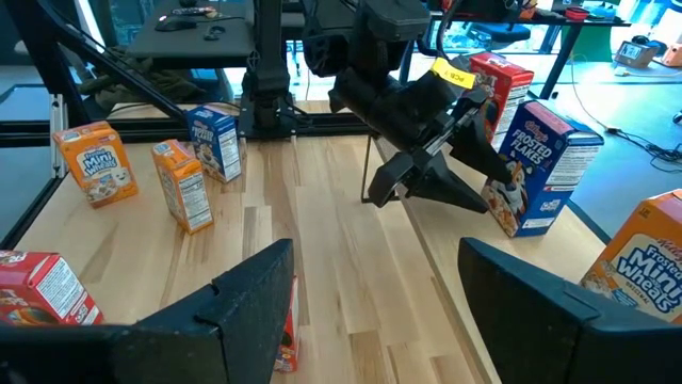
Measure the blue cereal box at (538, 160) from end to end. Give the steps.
Real size ≈ 12.7 cm
Endpoints: (499, 223), (566, 117)
Size in the image = sqrt((566 - 499)^2 + (223 - 117)^2) = 125 px
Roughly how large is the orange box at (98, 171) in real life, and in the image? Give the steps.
Real size ≈ 12.8 cm
Endpoints: (82, 126), (110, 202)
Size in the image = sqrt((110 - 82)^2 + (202 - 126)^2) = 81 px
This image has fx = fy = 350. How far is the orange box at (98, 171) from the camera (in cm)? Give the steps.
Depth = focal length * real size / size in the image = 350 * 12.8 / 81 = 55.3 cm
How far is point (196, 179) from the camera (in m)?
0.489
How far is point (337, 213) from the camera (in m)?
0.595
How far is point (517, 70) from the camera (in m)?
0.419
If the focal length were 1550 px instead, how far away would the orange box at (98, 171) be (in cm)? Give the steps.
Depth = focal length * real size / size in the image = 1550 * 12.8 / 81 = 244.9 cm
